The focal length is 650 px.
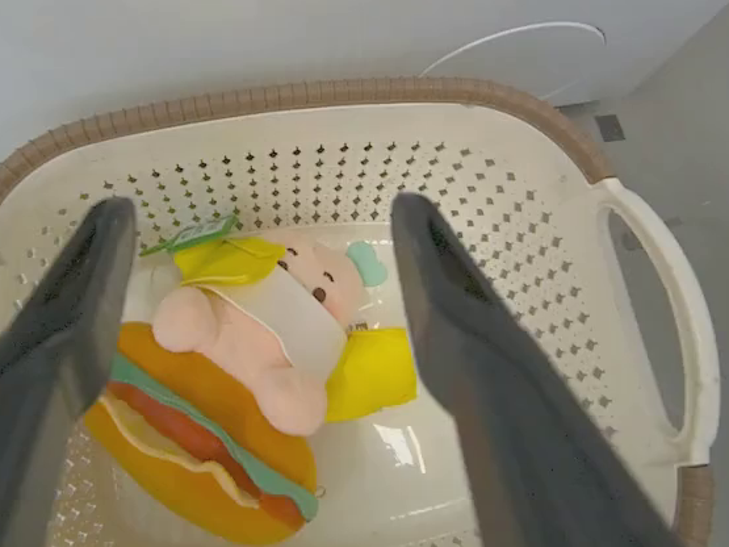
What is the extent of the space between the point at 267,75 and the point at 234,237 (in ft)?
0.390

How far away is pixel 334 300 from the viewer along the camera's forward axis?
371 millimetres

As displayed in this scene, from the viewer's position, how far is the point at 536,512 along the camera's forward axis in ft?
0.220

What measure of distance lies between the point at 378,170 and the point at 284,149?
0.061 metres

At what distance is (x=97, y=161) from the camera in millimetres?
293

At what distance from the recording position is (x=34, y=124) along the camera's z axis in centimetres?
30.9

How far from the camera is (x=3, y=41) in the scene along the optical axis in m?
0.240

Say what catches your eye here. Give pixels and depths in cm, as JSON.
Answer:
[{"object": "cream plastic basket", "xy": [287, 96], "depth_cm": 29.3}]

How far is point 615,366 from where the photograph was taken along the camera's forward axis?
12.13 inches

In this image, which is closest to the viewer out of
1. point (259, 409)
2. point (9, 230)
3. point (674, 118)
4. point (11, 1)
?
point (11, 1)

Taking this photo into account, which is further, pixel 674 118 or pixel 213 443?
pixel 674 118

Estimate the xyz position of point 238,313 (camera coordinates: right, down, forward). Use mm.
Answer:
(-67, 21, 339)

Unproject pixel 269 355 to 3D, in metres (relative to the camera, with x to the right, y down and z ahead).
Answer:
(-0.050, 0.042, 0.336)

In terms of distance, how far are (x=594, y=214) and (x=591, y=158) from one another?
0.085 ft

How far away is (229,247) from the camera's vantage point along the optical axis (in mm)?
369

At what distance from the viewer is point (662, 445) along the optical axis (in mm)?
281

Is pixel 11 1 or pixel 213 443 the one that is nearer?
pixel 11 1

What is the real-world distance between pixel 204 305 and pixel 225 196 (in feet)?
0.217
